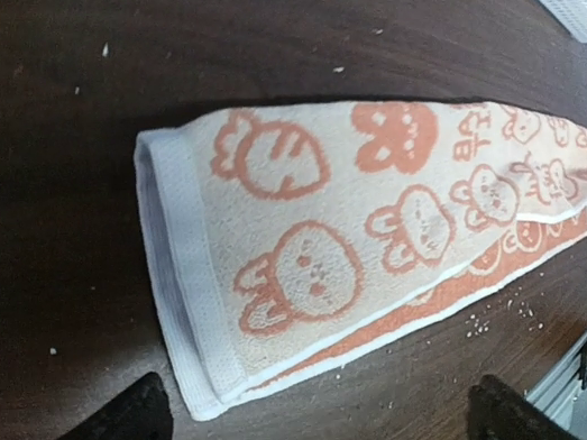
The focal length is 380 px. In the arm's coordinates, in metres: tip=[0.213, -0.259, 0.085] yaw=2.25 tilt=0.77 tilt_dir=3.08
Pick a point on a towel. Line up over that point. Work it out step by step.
Towel: at (300, 221)
Going straight down, the gripper lands at: (233, 345)
Error right in the image ≈ 0.031 m
Error up in the image ≈ 0.053 m
Image right, in the arm's axes = (cos(yaw), sin(yaw)) = (cos(2.25), sin(2.25)) = (-0.628, 0.778)
Image up, in the arm's axes = (-sin(yaw), cos(yaw)) = (-0.778, -0.628)
Move = error right × image right + error up × image up = 0.031 × (-0.628, 0.778) + 0.053 × (-0.778, -0.628) = (-0.061, -0.009) m
Target = tip + move = (0.213, -0.259) + (-0.061, -0.009) = (0.152, -0.268) m
Distance to move = √((-0.061)² + (-0.009)²) = 0.062 m
Lined up before the move (within 0.02 m)? 0.062 ≥ 0.02, so no
